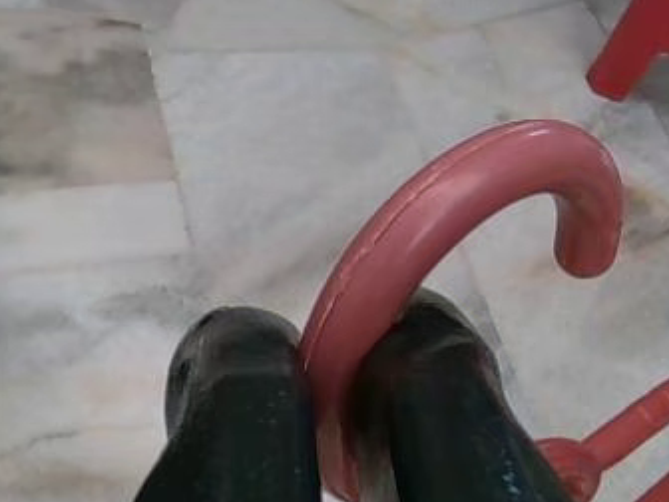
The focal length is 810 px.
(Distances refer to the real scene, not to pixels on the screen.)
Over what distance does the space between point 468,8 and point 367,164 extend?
1.037 ft

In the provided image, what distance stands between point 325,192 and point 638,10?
44.5 centimetres

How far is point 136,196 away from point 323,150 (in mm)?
250

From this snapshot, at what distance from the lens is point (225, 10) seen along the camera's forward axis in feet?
3.861

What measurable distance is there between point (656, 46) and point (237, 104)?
0.537m

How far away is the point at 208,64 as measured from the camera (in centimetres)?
112.3

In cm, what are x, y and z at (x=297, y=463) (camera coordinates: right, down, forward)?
(-0.3, 1.8, 6.5)

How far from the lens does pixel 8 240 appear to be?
975mm

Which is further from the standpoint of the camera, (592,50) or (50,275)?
(592,50)

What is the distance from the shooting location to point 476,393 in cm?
7.1

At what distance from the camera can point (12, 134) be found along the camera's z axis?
3.467 feet

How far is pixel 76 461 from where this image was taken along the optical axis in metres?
0.842

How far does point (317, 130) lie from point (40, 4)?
47.8 centimetres

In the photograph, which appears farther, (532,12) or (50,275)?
(532,12)

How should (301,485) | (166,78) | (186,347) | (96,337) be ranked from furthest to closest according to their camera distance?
(166,78)
(96,337)
(186,347)
(301,485)

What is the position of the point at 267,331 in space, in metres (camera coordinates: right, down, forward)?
(-0.007, 0.008, 0.081)

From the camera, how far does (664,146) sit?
1.076 meters

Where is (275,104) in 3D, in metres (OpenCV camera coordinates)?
(-0.080, -0.198, 1.089)

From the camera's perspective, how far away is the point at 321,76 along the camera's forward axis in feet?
3.660

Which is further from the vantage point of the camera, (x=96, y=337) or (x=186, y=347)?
(x=96, y=337)

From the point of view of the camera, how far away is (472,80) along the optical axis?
3.676ft

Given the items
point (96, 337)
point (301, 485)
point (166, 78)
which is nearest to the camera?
point (301, 485)

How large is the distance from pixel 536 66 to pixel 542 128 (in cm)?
110.4
